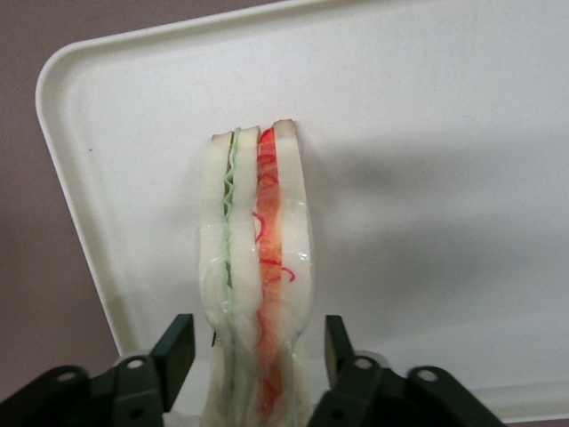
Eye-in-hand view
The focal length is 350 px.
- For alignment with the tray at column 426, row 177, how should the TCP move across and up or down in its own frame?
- right by 9.1 centimetres and up by 6.9 centimetres
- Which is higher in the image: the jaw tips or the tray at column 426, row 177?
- the tray at column 426, row 177
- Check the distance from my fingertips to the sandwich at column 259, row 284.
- 3.1 centimetres
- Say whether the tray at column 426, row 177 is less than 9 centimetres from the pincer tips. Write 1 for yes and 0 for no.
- 0
